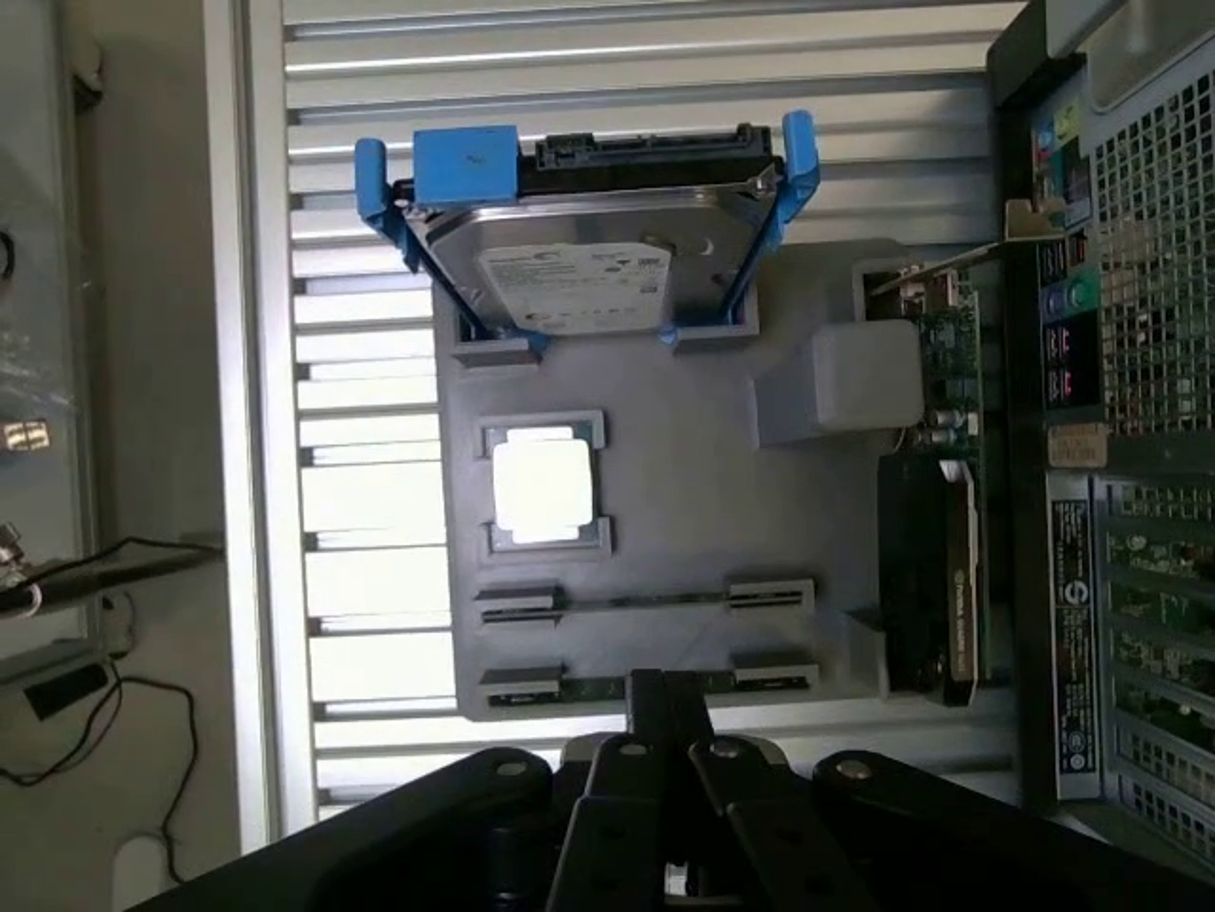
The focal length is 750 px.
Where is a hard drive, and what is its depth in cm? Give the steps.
Position in the image: (589, 236)
Endpoints: (390, 237), (788, 219)
Span in pixels = sqrt((788 - 390)^2 + (237 - 219)^2) = 398 px
Physical span: about 11.1 cm
Depth = focal length * physical span / span in pixels = 750 * 11.1 / 398 = 20.9 cm
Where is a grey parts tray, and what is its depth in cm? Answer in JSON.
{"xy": [693, 513], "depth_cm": 33.6}
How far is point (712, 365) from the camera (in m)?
0.337
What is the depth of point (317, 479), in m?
0.350
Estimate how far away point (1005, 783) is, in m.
0.337
